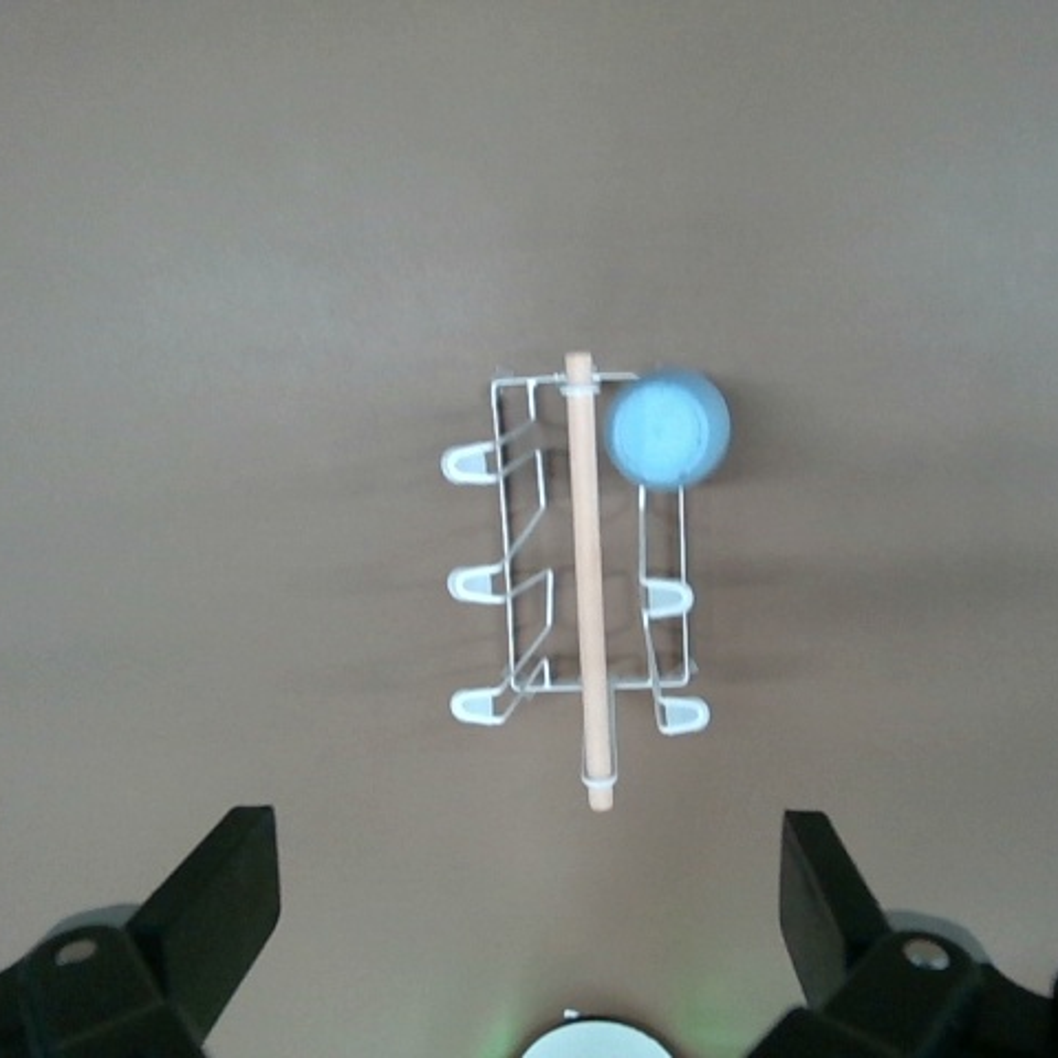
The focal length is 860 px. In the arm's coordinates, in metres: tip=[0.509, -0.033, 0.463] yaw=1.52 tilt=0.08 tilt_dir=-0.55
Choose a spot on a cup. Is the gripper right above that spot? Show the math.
Cup: at (666, 428)
Going straight down, the gripper lands at: (583, 569)
Offset right in the image ≈ 0.045 m
Offset up in the image ≈ 0.072 m
Image right, in the arm's axes = (cos(yaw), sin(yaw)) = (cos(1.52), sin(1.52)) = (0.051, 0.999)
Image up, in the arm's axes = (-sin(yaw), cos(yaw)) = (-0.999, 0.051)
Move = offset right × image right + offset up × image up = 0.045 × (0.051, 0.999) + 0.072 × (-0.999, 0.051) = (-0.070, 0.049) m
New position = tip + move = (0.509, -0.033) + (-0.070, 0.049) = (0.439, 0.016) m
Length of the move = √((-0.070)² + 0.049²) = 0.085 m
Lined up (within 0.02 m)? 0.085 ≥ 0.02, so no
